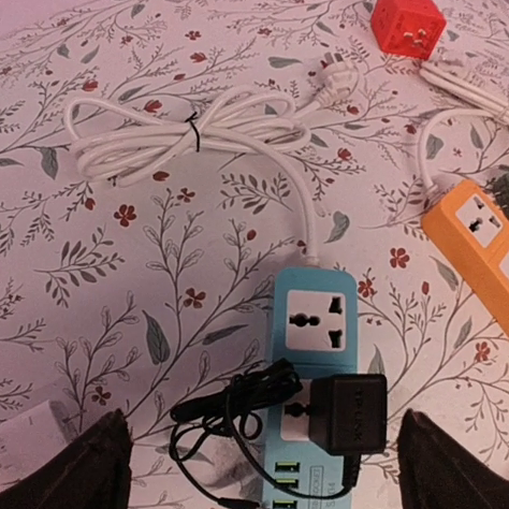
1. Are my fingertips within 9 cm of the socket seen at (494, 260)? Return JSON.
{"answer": false}
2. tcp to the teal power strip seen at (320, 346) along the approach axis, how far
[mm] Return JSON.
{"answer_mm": 90}
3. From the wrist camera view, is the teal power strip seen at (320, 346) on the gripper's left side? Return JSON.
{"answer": false}
